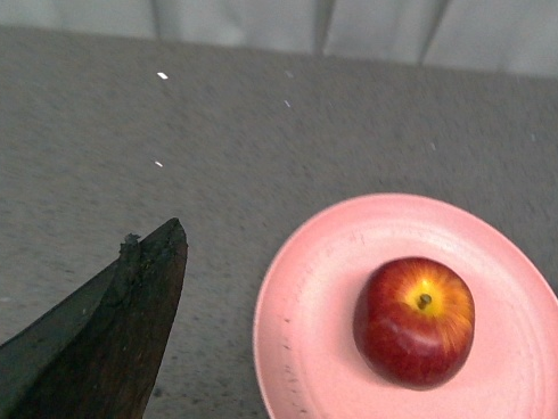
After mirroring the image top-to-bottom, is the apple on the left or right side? right
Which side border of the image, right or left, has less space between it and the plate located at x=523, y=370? right
